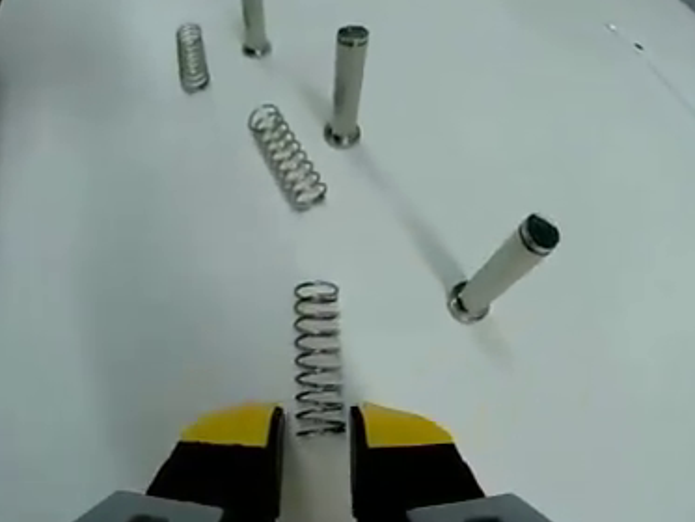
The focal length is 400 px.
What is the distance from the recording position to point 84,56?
0.634ft

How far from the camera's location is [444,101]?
19.5 centimetres

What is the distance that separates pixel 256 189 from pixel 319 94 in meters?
0.067

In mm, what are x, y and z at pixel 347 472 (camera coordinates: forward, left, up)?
(115, -2, -69)

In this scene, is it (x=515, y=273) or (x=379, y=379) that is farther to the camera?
(x=379, y=379)

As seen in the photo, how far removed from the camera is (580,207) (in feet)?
0.571

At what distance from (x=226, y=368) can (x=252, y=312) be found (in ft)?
0.072

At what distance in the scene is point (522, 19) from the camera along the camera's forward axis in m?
0.259

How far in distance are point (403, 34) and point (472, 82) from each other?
5.7cm

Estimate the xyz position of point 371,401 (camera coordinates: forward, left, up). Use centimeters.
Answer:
(12.7, -0.9, -4.7)

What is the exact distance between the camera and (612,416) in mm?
130

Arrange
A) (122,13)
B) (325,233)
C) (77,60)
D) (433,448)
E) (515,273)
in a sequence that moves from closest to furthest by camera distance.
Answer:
(433,448), (515,273), (325,233), (77,60), (122,13)

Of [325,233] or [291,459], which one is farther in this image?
[325,233]

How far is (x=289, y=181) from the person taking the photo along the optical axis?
0.161 meters

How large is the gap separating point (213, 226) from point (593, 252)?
0.172 meters

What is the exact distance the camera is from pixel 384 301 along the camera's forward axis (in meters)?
0.143

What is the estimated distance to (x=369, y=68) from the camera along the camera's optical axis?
20.1cm

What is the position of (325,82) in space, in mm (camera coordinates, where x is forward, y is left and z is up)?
(192, 10, 93)

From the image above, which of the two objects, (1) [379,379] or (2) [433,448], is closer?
(2) [433,448]

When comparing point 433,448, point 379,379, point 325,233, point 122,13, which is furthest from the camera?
point 122,13

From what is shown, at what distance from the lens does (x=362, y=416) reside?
0.107m

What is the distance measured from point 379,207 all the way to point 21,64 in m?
0.281

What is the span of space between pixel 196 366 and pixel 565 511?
0.150 meters
